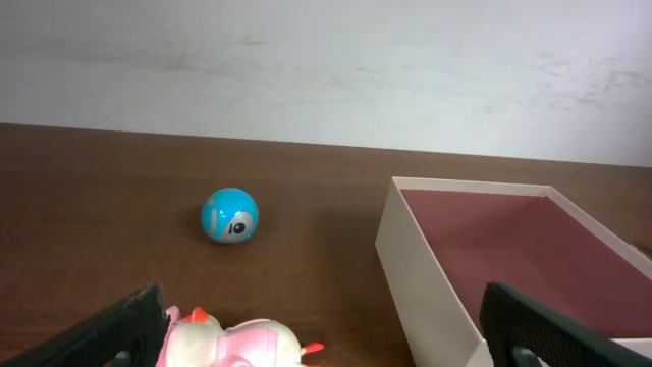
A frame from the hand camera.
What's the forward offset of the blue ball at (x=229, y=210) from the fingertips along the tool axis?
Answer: 21.6cm
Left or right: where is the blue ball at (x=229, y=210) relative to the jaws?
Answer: left
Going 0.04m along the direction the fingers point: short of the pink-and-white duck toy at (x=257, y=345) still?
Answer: yes
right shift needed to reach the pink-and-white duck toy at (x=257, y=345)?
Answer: no
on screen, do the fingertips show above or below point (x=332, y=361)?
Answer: above
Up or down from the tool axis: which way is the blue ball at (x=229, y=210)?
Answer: down
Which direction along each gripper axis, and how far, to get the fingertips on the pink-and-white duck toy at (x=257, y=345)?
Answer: left by 4.4cm; down by 11.2cm; forward by 7.3cm
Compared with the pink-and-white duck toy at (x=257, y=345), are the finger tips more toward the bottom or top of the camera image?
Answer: top
